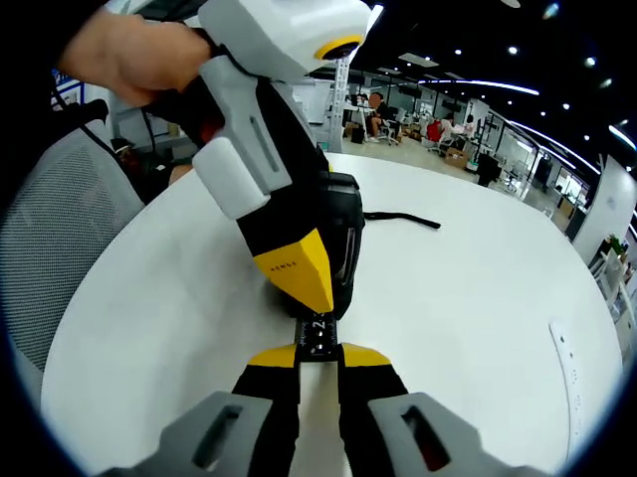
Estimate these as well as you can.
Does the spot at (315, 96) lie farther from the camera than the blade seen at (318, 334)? Yes
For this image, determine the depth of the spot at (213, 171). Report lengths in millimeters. About 62 millimeters from the camera.
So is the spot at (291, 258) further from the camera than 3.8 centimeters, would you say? Yes
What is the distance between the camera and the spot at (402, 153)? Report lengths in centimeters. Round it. Its depth is about 348 centimeters.
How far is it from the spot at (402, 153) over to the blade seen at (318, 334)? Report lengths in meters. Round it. ~4.10 meters
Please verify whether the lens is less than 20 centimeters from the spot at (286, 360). Yes
